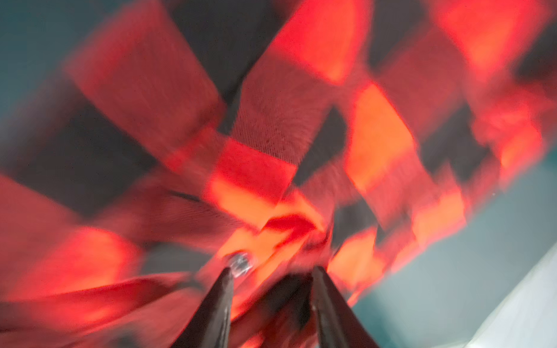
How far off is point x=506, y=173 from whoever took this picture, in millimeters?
212 mm.
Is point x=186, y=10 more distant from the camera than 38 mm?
Yes.
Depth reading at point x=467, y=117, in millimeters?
135 mm.
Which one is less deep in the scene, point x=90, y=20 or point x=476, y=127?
Point x=90, y=20.
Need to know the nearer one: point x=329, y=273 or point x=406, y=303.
Point x=329, y=273.
